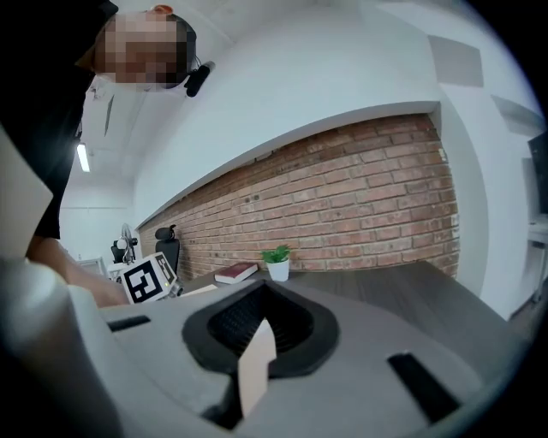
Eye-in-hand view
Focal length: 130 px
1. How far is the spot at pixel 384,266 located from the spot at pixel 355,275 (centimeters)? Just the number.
16
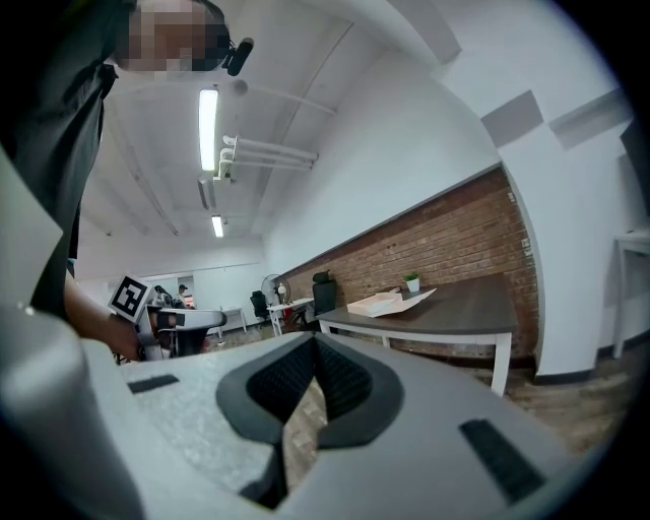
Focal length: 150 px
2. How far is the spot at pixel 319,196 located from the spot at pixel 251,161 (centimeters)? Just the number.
109
